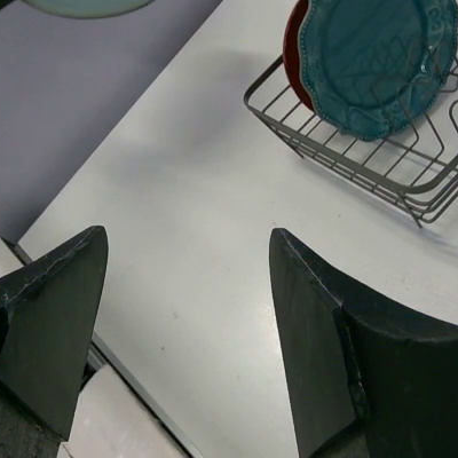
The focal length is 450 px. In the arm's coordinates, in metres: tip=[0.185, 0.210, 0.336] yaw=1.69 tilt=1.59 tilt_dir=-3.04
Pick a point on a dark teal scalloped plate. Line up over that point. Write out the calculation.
Dark teal scalloped plate: pixel (378, 34)
Where the gripper would land: (402, 435)
Error right in the image ≈ 0.097 m, after correcting for the viewing angle (in raw pixels, the point is left of the landing spot)
Error up in the image ≈ 0.347 m
Image right, in the arm's axes = (cos(yaw), sin(yaw)) = (cos(1.69), sin(1.69)) = (-0.119, 0.993)
Image up, in the arm's axes = (-sin(yaw), cos(yaw)) = (-0.993, -0.119)
Move = error right * image right + error up * image up = 0.097 * (-0.119, 0.993) + 0.347 * (-0.993, -0.119) = (-0.356, 0.055) m
New position = tip + move = (0.185, 0.210) + (-0.356, 0.055) = (-0.171, 0.265) m
Distance to move = sqrt((-0.356)^2 + 0.055^2) = 0.360 m
Already lined up (within 0.02 m)? 0.360 >= 0.02, so no
